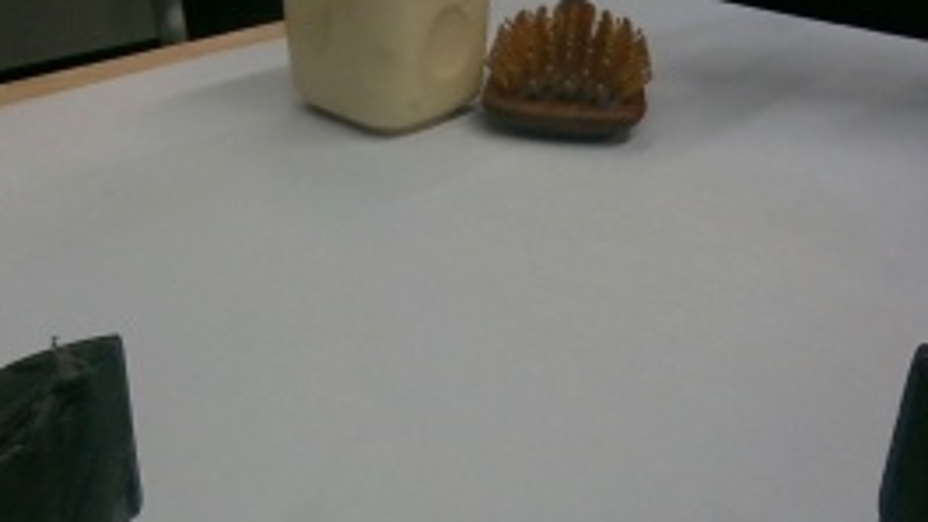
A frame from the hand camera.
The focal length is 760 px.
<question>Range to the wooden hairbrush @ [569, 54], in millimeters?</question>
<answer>390 millimeters</answer>
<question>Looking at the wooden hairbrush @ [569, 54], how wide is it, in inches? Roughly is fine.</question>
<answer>3 inches</answer>
